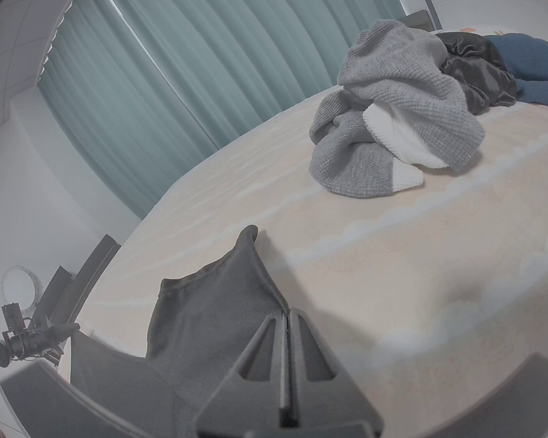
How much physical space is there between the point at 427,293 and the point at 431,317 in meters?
0.01

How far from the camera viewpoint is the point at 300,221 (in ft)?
0.53

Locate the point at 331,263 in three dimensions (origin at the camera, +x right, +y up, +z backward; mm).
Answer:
(39, -30, -115)

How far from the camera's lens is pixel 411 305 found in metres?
0.07

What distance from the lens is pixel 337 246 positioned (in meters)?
0.12

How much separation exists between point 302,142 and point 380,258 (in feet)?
0.92

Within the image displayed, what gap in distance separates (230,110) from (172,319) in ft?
4.61

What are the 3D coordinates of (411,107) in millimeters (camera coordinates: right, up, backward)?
(105, 87, -101)

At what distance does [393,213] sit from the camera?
0.367 ft

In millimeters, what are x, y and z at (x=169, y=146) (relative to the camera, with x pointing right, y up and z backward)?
(-960, 656, -1440)

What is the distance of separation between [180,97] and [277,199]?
1516mm

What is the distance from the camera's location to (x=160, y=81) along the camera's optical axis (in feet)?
3.47

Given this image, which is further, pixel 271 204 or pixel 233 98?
pixel 233 98

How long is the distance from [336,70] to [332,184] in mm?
1291

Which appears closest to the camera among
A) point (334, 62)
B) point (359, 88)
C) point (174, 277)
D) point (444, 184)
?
point (444, 184)

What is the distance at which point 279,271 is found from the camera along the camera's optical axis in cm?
13.4

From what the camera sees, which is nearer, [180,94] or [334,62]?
[334,62]

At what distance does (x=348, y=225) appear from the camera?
128 mm

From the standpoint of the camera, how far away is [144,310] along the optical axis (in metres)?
0.21

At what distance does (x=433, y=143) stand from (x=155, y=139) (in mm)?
1901

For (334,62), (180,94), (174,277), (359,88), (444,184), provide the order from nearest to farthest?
(444,184) < (359,88) < (174,277) < (334,62) < (180,94)

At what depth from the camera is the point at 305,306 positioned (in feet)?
0.34

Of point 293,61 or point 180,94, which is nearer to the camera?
point 293,61
